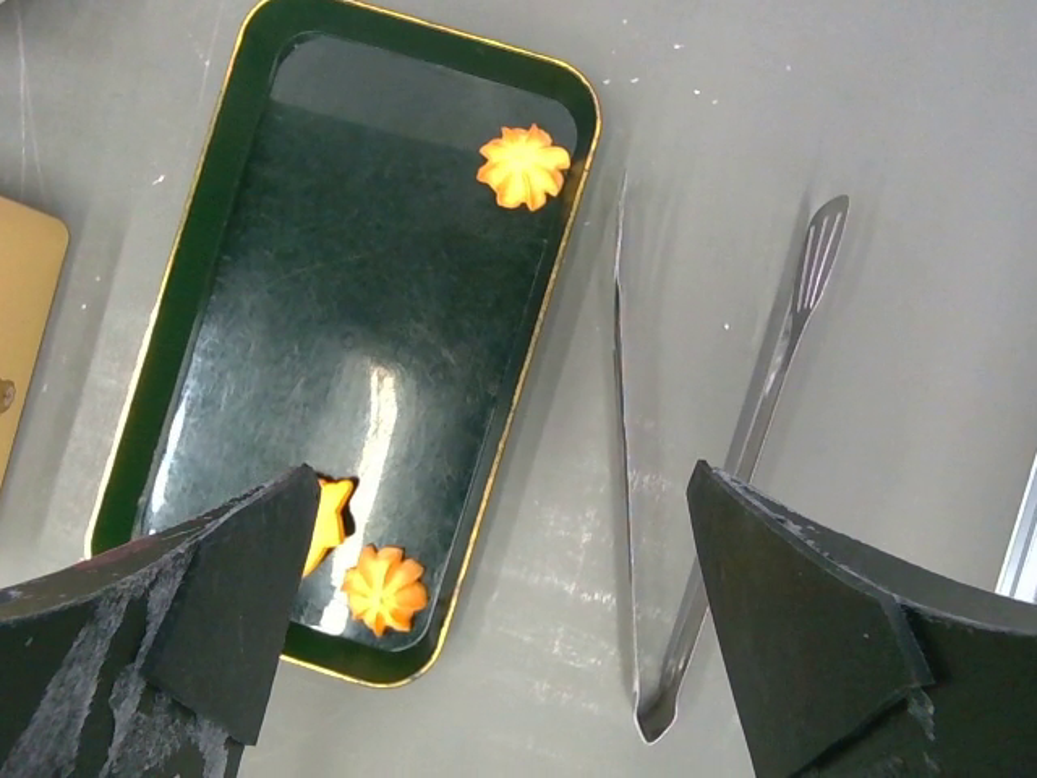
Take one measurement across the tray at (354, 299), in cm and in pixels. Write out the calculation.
Physical size: about 18.2 cm
Edges: (163, 281), (521, 391)
Apparent size = sqrt((521 - 163)^2 + (391 - 281)^2) = 375 px
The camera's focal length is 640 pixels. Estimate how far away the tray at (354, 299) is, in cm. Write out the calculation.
Depth = focal length * physical size / apparent size = 640 * 18.2 / 375 = 31.1 cm
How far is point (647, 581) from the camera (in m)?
0.32
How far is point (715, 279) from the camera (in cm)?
32.3
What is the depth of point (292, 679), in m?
0.33
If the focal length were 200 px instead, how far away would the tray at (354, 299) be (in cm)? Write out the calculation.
Depth = focal length * physical size / apparent size = 200 * 18.2 / 375 = 9.7 cm
